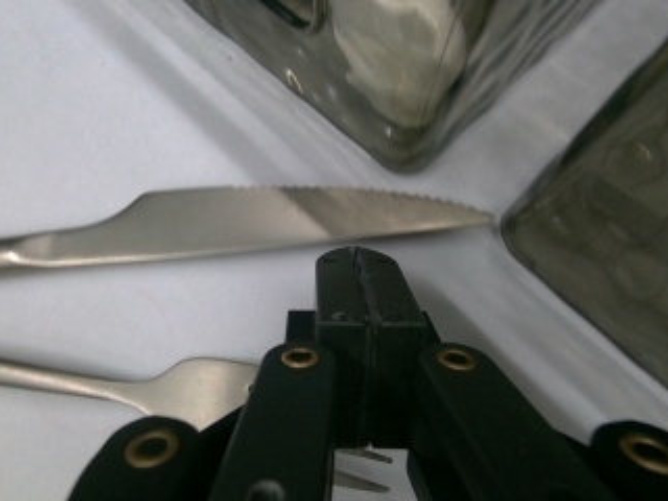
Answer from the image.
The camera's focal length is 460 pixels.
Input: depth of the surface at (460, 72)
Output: 9.8 cm.
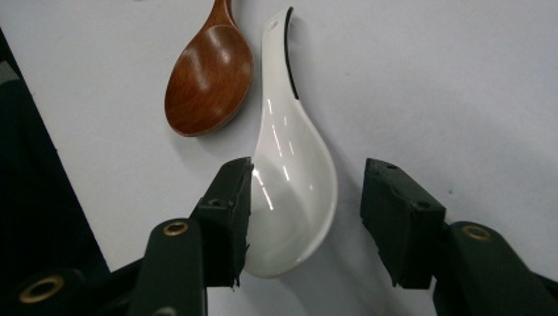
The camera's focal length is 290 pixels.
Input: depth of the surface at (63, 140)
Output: 15.0 cm.
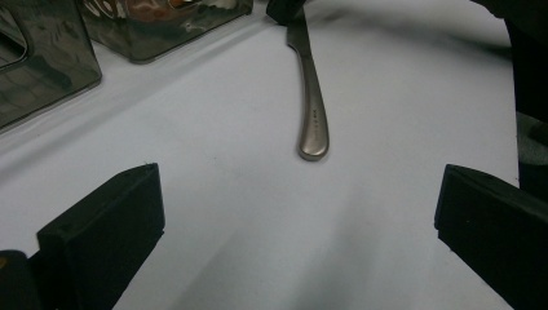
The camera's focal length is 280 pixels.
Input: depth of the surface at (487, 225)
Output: 7.1 cm.
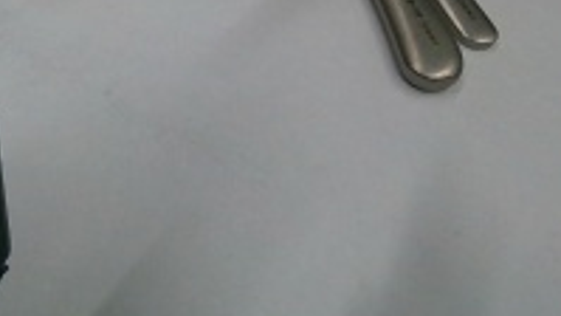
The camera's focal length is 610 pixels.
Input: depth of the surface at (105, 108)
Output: 14.8 cm.
